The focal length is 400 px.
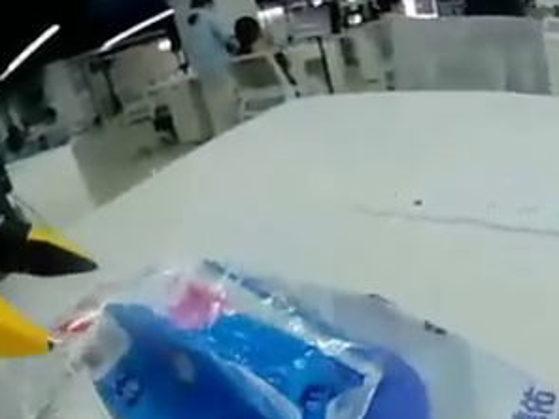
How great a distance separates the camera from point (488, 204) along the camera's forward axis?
0.357 m

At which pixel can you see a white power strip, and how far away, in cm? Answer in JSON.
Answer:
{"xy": [527, 219], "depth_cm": 31.8}

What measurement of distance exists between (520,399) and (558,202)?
0.276 m

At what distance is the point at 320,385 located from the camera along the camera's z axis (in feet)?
0.515

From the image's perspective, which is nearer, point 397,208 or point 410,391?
point 410,391

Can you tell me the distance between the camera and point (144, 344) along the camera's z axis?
19.6 centimetres

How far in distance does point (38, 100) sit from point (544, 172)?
559.1 centimetres

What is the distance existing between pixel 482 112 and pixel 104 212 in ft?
2.231

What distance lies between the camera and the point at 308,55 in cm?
344.0

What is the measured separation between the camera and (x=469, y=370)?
16.0 cm

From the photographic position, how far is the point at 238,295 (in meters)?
0.216

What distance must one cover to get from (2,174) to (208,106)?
127.74 inches

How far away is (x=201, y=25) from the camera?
10.975ft

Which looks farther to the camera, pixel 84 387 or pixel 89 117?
pixel 89 117

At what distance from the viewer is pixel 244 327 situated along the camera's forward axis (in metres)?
0.191

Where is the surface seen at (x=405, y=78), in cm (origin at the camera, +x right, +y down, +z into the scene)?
(35.3, -38.4, 106.3)

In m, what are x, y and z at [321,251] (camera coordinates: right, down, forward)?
(0.037, 0.037, 0.350)

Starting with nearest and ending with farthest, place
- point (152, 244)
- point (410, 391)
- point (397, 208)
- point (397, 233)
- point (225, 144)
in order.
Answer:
point (410, 391), point (397, 233), point (397, 208), point (152, 244), point (225, 144)
